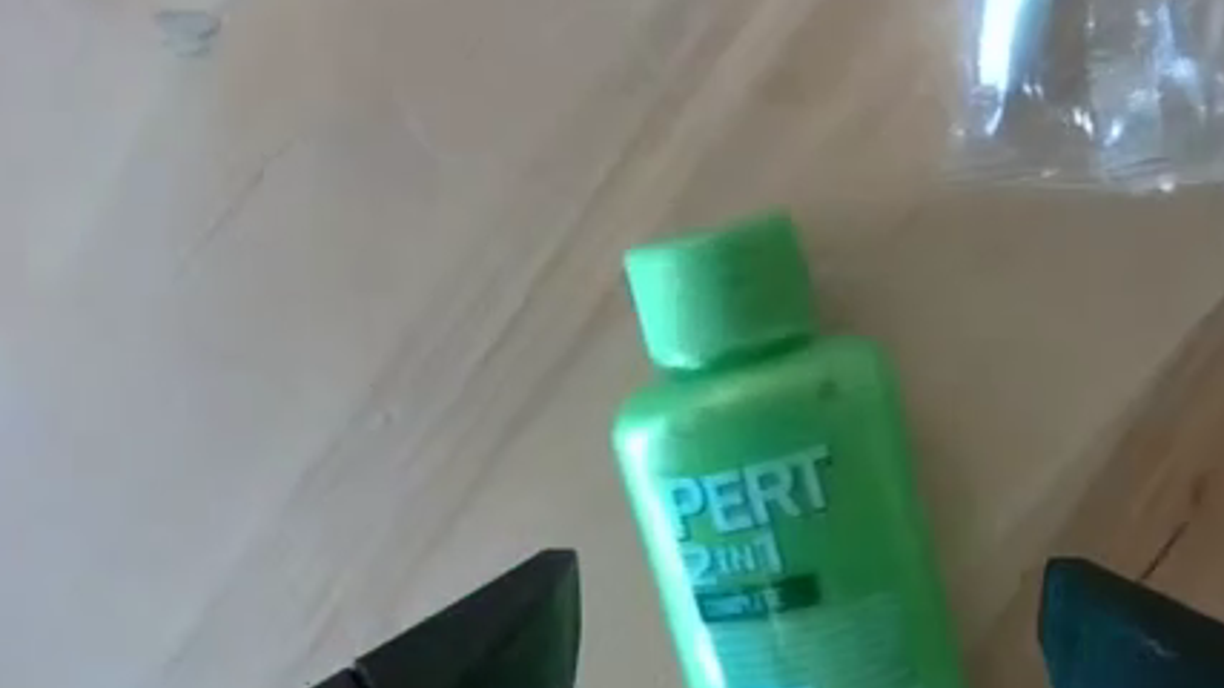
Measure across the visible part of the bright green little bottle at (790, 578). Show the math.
Physical size: about 3.5 cm
Endpoints: (662, 608), (933, 545)
Size in pixels = sqrt((933 - 662)^2 + (608 - 545)^2) = 278 px
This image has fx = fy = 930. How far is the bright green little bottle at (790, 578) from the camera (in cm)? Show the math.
Distance from the camera = focal length * physical size / size in pixels = 930 * 3.5 / 278 = 11.7 cm
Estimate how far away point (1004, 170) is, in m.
0.127
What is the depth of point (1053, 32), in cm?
12.2
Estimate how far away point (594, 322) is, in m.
0.133
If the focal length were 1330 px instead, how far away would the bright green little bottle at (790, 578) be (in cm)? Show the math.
Distance from the camera = focal length * physical size / size in pixels = 1330 * 3.5 / 278 = 16.7 cm
